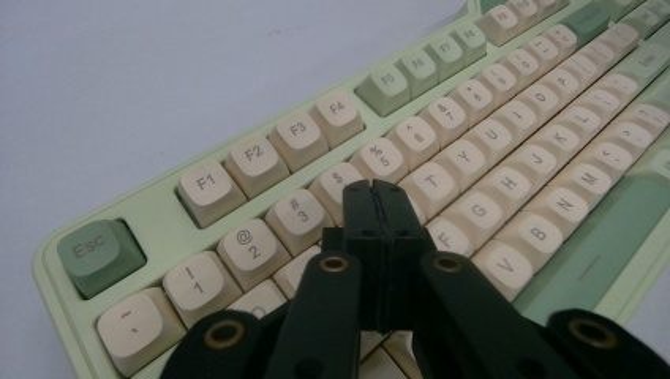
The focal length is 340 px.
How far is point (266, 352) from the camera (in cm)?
6.1
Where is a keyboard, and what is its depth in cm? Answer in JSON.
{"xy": [508, 119], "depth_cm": 14.8}
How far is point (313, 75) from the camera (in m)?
0.204
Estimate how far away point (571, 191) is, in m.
0.131
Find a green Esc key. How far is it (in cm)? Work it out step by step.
Location: (101, 255)
Endpoints: (83, 227), (116, 281)
Span in the image = √((116 - 83)² + (281 - 227)²) = 63 px
True span ≈ 1.9 cm
Distance = focal length · true span / span in the image = 340 · 1.9 / 63 = 10.3 cm
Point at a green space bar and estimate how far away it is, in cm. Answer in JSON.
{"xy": [568, 286], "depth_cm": 11.1}
